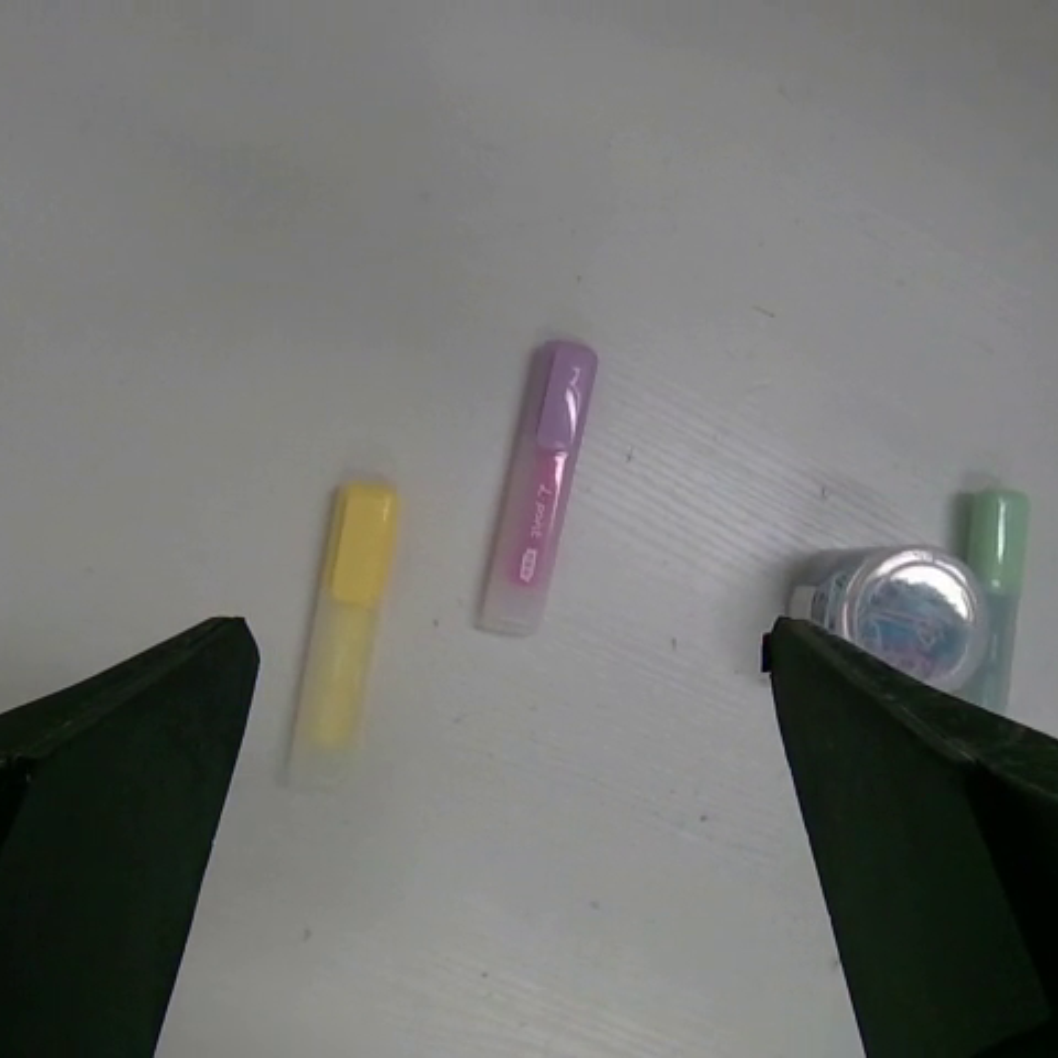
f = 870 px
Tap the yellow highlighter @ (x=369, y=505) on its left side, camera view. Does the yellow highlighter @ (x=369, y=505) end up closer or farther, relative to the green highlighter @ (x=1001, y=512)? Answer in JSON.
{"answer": "closer"}
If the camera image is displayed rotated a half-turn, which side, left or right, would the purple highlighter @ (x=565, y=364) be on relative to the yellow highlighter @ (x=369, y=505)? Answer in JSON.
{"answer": "left"}
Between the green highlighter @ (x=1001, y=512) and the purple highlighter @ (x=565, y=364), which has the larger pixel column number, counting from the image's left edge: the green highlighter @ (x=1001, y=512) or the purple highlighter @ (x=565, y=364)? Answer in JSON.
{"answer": "the green highlighter"}
